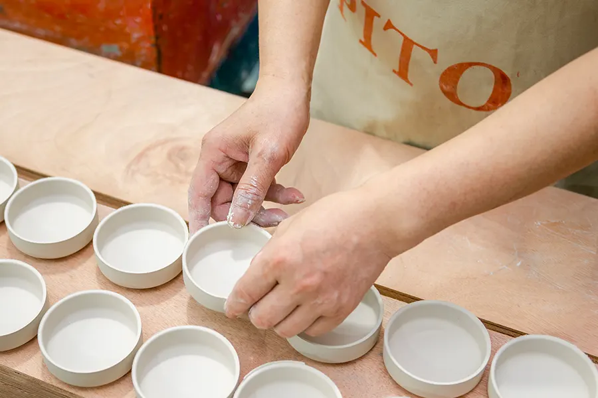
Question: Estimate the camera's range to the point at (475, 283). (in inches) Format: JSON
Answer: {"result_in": 37.1}

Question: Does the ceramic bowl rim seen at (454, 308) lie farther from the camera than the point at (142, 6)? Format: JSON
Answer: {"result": false}

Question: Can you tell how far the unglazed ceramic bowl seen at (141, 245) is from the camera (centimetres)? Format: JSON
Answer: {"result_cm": 95.4}

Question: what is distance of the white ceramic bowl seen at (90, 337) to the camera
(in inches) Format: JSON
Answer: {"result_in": 34.7}

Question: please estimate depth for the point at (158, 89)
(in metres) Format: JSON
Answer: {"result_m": 1.123}

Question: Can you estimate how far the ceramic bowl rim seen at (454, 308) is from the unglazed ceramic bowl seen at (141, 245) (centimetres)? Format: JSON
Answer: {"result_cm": 30.4}

